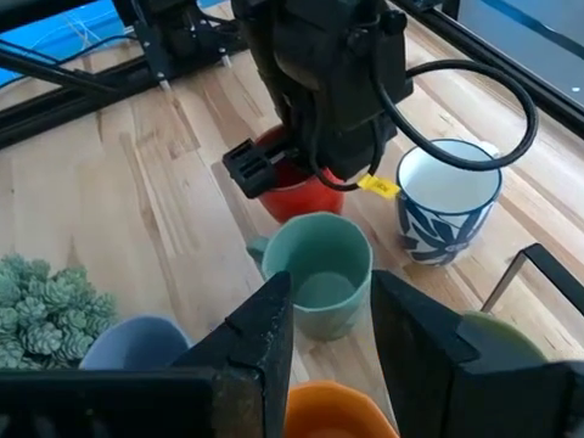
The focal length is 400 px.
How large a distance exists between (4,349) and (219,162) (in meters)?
0.320

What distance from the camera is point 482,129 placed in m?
0.493

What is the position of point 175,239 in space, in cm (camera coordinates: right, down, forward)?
(-13.7, 2.4, 47.0)

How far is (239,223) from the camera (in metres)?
0.469

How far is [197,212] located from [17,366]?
24.8 cm

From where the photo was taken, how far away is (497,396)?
5.0 centimetres

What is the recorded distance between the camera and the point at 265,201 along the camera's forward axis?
14.65 inches

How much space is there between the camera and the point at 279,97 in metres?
0.310

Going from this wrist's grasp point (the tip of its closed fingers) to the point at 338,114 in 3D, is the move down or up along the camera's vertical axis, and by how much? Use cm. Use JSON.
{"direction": "up", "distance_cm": 8.1}

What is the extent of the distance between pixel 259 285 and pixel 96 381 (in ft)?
1.271

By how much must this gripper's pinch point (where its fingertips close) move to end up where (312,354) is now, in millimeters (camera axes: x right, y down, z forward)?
(7, 108, 259)

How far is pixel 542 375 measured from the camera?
0.042 metres

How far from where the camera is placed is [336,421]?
10.24 inches

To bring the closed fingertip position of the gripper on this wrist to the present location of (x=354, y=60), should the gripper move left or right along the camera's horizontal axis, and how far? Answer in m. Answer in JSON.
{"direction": "right", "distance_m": 0.023}

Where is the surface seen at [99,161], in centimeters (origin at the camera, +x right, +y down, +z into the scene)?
(-27.6, -8.3, 56.8)

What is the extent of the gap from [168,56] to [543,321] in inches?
24.68

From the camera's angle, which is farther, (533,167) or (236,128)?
(236,128)

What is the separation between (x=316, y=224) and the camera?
1.129 feet

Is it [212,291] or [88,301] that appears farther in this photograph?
[212,291]

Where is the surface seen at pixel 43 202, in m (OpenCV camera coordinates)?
(-0.338, -0.022, 0.538)

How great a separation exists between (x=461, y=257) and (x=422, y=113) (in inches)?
8.59

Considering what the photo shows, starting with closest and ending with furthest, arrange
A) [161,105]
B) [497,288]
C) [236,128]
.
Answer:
[497,288], [236,128], [161,105]

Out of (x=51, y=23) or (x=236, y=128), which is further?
(x=51, y=23)

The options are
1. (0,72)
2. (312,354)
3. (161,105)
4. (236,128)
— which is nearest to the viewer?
(312,354)

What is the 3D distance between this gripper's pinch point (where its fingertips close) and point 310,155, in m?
0.214

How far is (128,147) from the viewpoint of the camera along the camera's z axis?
0.576 m

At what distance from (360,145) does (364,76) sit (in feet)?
0.224
